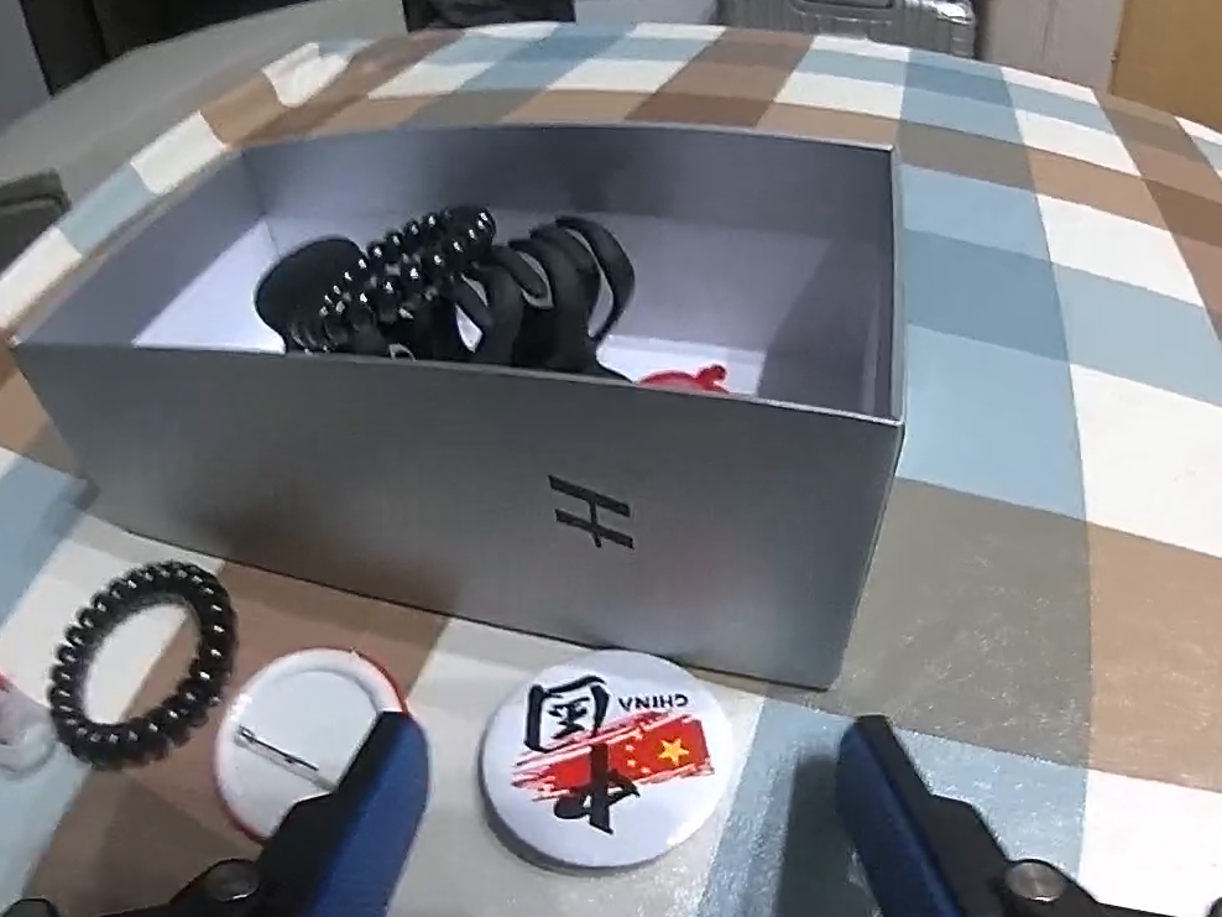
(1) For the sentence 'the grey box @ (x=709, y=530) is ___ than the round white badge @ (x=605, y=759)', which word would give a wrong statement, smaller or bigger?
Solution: smaller
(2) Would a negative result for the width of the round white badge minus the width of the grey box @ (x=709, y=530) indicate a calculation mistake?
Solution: no
